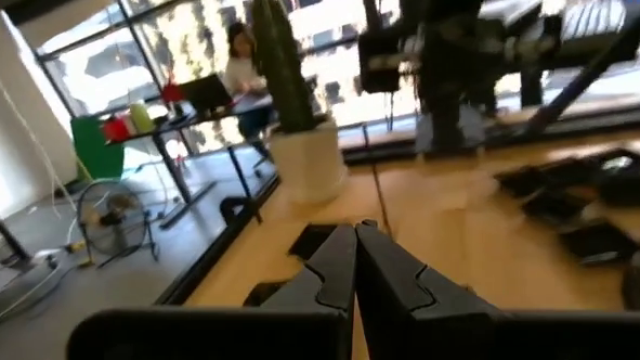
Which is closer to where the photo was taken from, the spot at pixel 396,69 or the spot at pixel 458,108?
spot at pixel 396,69
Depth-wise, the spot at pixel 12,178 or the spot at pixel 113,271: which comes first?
spot at pixel 113,271
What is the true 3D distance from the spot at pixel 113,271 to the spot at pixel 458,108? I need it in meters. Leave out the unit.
2.44
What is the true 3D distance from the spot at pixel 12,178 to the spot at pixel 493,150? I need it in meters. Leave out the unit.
4.42
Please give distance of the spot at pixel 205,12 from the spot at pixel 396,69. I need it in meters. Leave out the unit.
3.40
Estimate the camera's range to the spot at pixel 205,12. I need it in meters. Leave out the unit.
3.21
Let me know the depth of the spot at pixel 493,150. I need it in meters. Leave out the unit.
0.64
